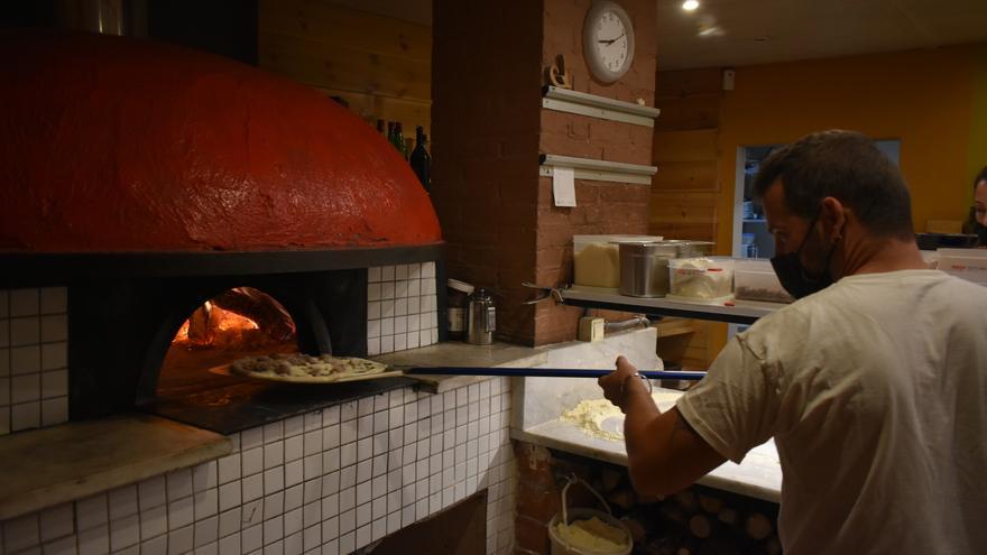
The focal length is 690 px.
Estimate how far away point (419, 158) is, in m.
3.68
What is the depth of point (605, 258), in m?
2.95
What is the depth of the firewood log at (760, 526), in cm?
250.8
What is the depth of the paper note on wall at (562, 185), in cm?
297.5
